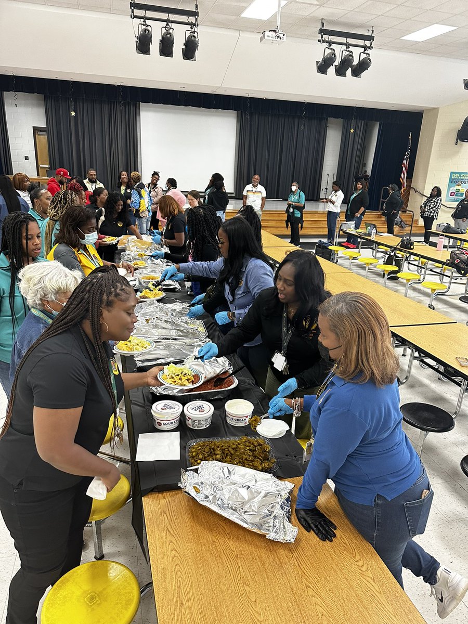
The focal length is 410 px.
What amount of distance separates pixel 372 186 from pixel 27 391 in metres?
13.9

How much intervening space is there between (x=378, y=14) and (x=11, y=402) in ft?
24.4

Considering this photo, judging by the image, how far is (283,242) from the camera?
664cm

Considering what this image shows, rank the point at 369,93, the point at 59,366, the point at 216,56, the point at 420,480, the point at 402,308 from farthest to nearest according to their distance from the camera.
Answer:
1. the point at 369,93
2. the point at 216,56
3. the point at 402,308
4. the point at 420,480
5. the point at 59,366

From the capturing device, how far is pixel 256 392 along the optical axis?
6.68 feet

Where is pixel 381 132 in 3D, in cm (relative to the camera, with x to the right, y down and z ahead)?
(454, -549, 1265)

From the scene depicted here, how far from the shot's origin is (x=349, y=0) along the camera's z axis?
5.75 meters

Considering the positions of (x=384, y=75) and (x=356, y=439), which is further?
(x=384, y=75)

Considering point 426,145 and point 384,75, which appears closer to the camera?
point 384,75

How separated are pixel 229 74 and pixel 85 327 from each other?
28.9ft

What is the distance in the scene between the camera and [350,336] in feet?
4.13

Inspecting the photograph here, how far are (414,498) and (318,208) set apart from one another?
12503 millimetres

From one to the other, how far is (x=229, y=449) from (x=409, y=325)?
237cm

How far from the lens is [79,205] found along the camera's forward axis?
117 inches

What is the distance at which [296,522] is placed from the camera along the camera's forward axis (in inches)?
52.4

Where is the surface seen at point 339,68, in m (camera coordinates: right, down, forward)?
(1.84, -4.23, 7.16)

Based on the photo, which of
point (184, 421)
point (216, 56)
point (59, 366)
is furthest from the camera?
point (216, 56)

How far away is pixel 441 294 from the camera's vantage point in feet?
21.0

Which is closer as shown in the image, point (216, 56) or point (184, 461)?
point (184, 461)

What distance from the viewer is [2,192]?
4309 mm

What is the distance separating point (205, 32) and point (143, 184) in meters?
2.79

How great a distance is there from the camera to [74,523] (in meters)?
1.44

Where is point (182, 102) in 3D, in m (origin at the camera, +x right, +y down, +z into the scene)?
(-1.25, -5.11, 10.05)
